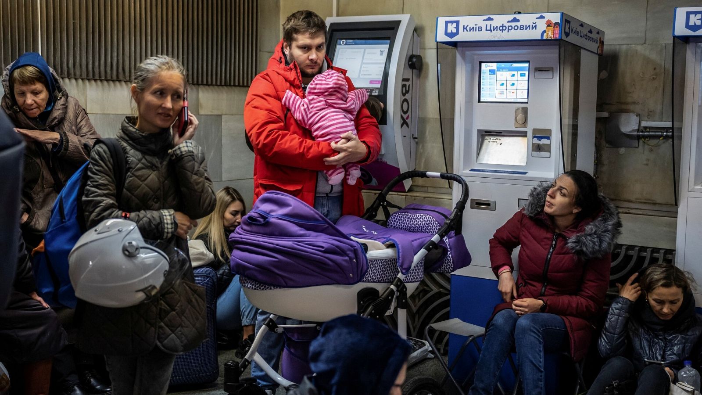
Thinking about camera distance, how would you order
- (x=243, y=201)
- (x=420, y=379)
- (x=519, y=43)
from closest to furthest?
(x=420, y=379)
(x=519, y=43)
(x=243, y=201)

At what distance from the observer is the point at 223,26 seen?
493 cm

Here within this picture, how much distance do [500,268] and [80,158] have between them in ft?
7.06

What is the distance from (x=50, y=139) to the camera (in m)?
3.45

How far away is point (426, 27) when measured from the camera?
467cm

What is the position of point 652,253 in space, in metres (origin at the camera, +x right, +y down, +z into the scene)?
(1.60, 0.30, 3.83)

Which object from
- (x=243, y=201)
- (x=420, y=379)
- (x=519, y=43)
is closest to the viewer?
(x=420, y=379)

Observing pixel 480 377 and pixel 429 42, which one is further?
pixel 429 42

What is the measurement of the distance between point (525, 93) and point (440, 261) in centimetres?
111

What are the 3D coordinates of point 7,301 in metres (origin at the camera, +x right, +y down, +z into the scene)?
(-0.50, 0.15, 1.06)

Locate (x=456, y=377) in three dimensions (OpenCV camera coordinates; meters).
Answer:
(0.57, 0.98, 3.93)

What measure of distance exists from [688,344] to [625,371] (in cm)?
31

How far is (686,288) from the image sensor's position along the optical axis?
3230 mm

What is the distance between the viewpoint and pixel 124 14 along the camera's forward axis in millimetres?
4285

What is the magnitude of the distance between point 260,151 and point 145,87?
1037 mm

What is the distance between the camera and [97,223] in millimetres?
2250

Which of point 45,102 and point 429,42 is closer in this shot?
point 45,102

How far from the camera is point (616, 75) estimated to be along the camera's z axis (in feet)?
13.4

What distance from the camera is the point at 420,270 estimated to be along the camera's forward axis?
10.2ft

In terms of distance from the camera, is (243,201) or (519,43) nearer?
(519,43)

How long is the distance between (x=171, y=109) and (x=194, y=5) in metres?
2.58

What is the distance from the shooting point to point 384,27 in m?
4.48

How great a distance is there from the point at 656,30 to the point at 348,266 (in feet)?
7.74
